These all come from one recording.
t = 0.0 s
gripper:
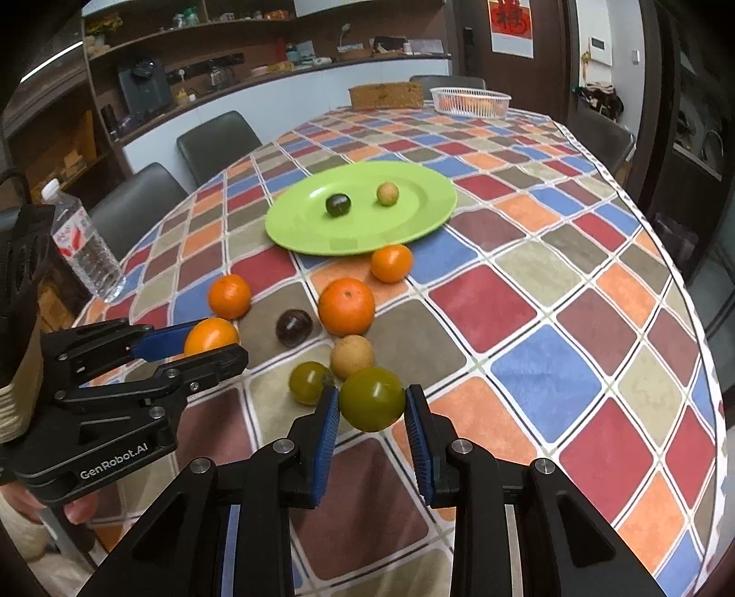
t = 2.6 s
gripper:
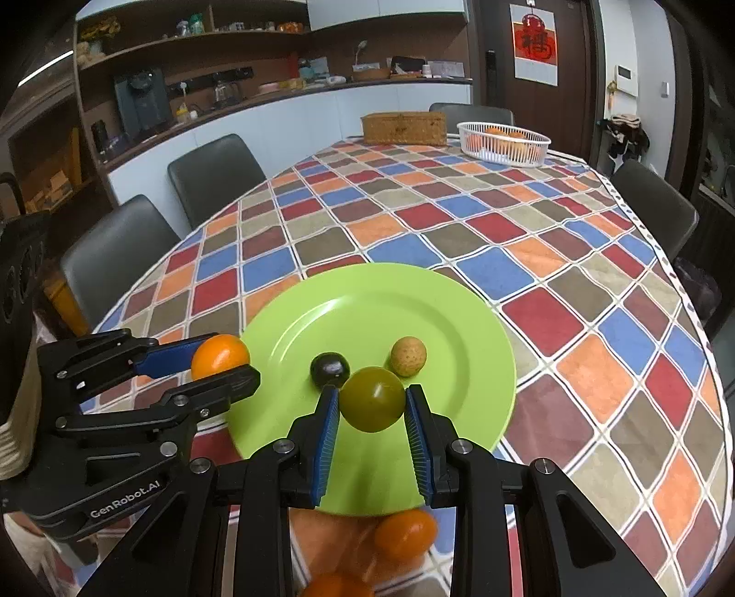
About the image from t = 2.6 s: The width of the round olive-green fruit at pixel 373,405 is 2.9 cm.
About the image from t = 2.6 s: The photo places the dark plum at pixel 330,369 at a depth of 19.1 cm.
